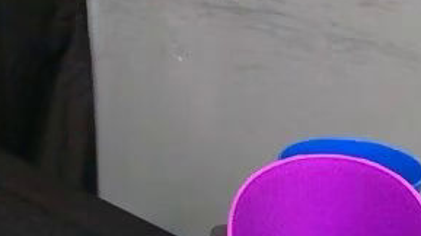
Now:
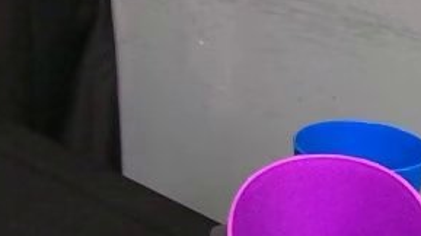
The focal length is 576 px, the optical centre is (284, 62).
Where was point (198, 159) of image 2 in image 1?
[176, 179]
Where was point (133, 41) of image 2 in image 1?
[109, 57]
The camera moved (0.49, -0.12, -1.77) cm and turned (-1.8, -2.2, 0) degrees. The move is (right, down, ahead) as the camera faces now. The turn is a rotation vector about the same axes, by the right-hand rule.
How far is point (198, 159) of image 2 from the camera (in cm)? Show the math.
In image 1: (176, 179)
Lens distortion: small
Corrected for the turn = (176, 179) rotated by (1.8, 2.2, 0) degrees = (199, 160)
Disparity in x = 199 − 198 = 1 px, too small to triangulate
Estimated depth ≈ 94.7 cm
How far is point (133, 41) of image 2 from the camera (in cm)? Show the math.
In image 1: (109, 57)
Lens distortion: small
Corrected for the turn = (109, 57) rotated by (1.8, 2.2, 0) degrees = (133, 39)
Disparity in y = 39 − 41 = -2 px, too small to triangulate
Estimated depth ≈ 100.2 cm
